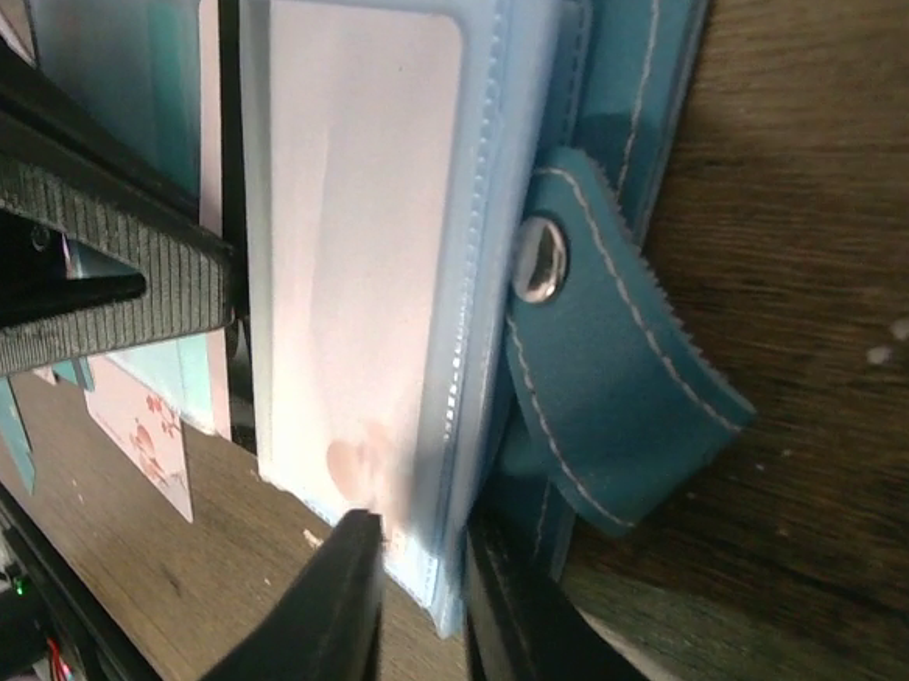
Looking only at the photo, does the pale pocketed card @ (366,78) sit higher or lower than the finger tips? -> higher
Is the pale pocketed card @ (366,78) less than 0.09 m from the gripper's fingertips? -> yes
